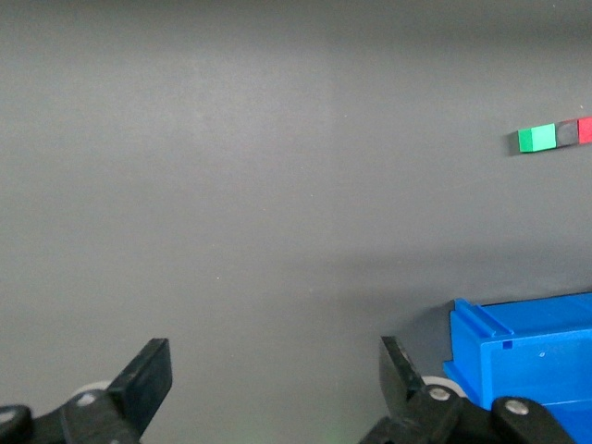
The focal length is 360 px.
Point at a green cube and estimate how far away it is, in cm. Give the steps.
Pixel: (535, 139)
Edge pixels: (535, 127), (539, 150)
Size in pixels = sqrt((539 - 535)^2 + (150 - 127)^2) = 23 px
Actual size: about 3.5 cm
Distance = focal length * actual size / size in pixels = 360 * 3.5 / 23 = 54.8 cm
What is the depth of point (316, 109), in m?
0.566
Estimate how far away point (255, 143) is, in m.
0.574
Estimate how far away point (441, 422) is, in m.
0.093
